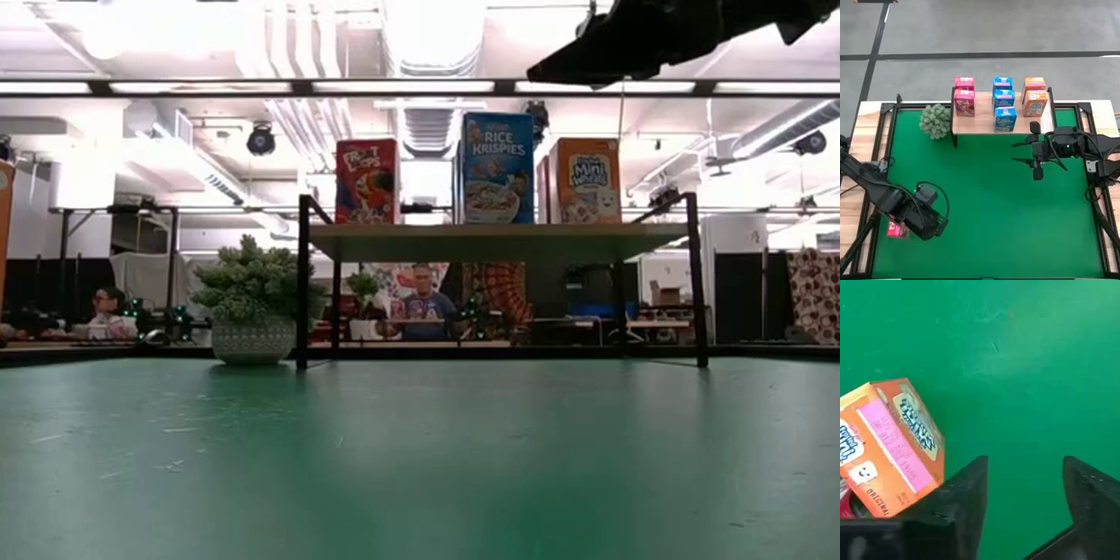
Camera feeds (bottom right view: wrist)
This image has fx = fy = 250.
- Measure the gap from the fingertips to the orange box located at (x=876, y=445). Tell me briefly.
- The distance from the fingertips to the orange box located at (x=876, y=445) is 3.1 in.
